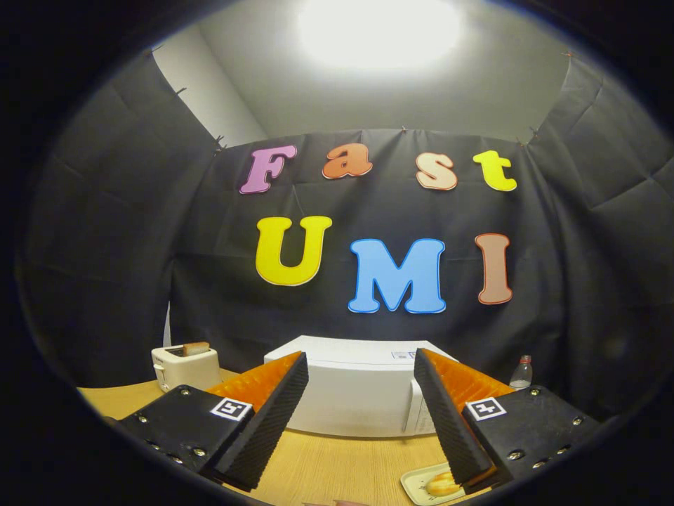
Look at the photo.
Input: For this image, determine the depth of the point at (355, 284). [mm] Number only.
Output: 774
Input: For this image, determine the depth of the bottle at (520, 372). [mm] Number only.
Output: 346
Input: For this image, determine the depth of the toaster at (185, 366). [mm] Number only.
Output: 436
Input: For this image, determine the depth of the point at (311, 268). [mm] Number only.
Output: 824
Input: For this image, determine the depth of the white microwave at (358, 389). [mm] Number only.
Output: 356
